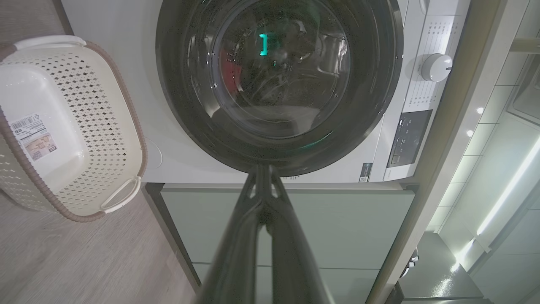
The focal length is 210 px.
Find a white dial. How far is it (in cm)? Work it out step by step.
Pixel: (436, 66)
Edge pixels: (432, 81), (439, 53)
Size in pixels = √((439 - 432)² + (81 - 53)²) = 29 px
Physical size ≈ 5.7 cm
Depth = focal length × physical size / size in pixels = 210 × 5.7 / 29 = 41.3 cm
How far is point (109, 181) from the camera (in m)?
0.458
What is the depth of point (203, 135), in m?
0.493
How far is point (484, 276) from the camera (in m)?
1.269
